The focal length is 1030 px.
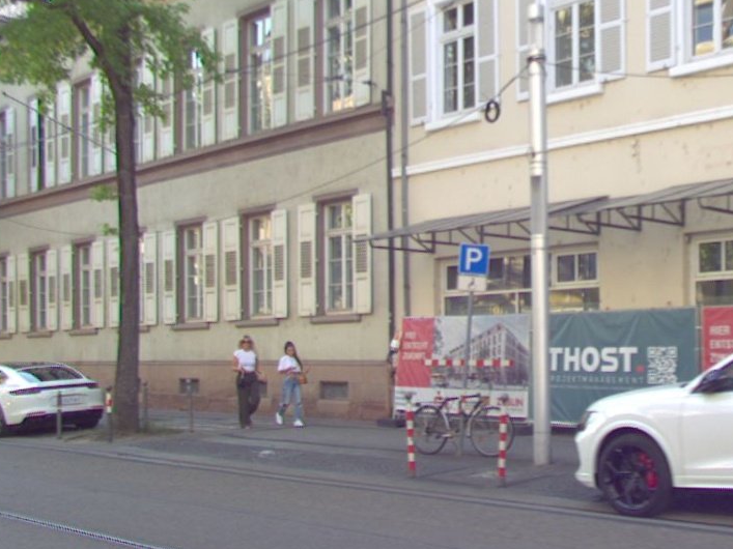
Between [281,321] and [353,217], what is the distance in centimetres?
322

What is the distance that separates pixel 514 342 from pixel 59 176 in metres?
19.0

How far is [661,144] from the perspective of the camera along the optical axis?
1579cm

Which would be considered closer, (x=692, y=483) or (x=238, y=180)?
(x=692, y=483)

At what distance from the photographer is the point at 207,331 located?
25.8 m

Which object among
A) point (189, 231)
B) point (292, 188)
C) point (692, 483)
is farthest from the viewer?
point (189, 231)

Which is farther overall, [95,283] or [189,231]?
[95,283]

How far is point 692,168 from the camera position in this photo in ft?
50.3

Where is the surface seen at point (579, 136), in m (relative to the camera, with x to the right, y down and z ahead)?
(3.53, -2.24, 17.01)

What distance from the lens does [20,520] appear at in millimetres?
10229

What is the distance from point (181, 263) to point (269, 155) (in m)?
4.62

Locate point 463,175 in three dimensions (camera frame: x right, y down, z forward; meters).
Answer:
(1.82, -1.77, 19.18)

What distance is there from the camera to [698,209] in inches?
598

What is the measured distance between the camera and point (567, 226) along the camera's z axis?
671 inches

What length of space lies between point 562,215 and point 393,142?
5820mm

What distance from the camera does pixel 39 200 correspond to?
32978 millimetres

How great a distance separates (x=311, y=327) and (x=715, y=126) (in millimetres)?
10365

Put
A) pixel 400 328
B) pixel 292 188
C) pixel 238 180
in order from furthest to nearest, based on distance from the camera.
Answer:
pixel 238 180
pixel 292 188
pixel 400 328

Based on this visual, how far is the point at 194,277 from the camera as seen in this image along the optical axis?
87.8ft

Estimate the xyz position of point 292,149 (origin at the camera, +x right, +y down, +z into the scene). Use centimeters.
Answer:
(-153, -263, 2338)

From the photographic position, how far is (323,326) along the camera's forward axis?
73.3 ft

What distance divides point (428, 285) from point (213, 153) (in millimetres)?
8112

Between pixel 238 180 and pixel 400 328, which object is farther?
pixel 238 180
